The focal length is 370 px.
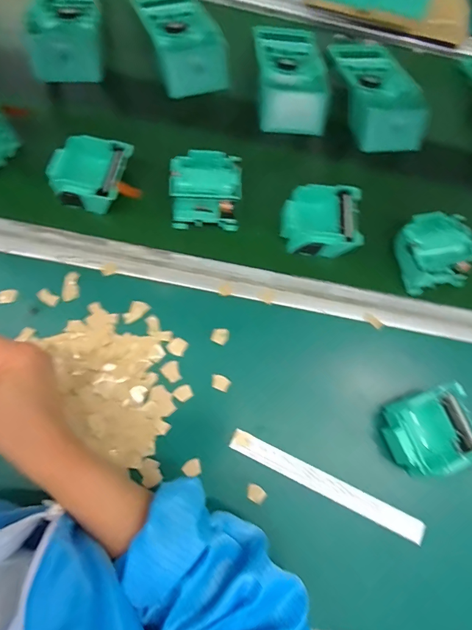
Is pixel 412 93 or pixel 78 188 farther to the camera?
pixel 412 93

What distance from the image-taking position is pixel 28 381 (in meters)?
0.266

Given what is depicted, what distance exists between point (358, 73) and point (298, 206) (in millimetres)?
241

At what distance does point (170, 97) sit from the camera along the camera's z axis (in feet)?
1.526

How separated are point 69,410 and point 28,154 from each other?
1.083 feet

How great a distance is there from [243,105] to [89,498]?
476mm

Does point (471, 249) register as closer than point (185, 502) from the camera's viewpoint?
No

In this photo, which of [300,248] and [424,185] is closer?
[300,248]

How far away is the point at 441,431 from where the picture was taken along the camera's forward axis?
1.213 ft

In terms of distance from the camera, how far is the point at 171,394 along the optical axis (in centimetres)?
37.7

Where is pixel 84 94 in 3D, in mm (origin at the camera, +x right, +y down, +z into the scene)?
(-185, -268, 453)

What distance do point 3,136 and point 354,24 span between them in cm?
49.4

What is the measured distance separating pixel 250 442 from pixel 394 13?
620 mm

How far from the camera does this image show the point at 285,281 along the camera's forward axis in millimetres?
428

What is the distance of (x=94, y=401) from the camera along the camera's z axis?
1.177 ft

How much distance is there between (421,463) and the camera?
357 millimetres

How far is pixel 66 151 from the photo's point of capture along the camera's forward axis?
0.407 meters

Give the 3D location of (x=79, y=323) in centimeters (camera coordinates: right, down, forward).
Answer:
(-16.2, 0.9, 38.4)

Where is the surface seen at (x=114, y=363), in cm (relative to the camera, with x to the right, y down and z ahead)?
(-12.2, 4.9, 37.5)

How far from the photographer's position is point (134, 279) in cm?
40.7

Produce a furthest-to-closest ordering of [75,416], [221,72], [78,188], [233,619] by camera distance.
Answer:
1. [221,72]
2. [78,188]
3. [75,416]
4. [233,619]

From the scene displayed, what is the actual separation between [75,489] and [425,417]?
0.325 m

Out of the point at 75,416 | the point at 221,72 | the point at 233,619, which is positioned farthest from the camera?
the point at 221,72
